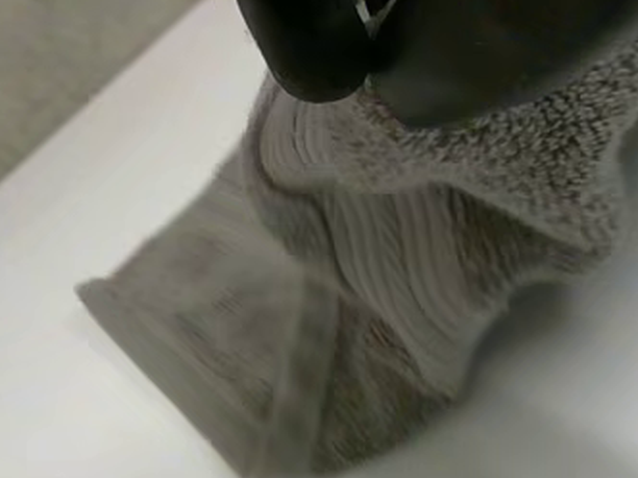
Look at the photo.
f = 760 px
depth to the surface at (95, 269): 19.4 inches
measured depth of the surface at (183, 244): 17.2 inches
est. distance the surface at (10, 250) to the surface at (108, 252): 5.1 inches
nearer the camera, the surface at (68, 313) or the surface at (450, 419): The surface at (450, 419)
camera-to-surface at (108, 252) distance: 19.6 inches
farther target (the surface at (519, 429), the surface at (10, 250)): The surface at (10, 250)
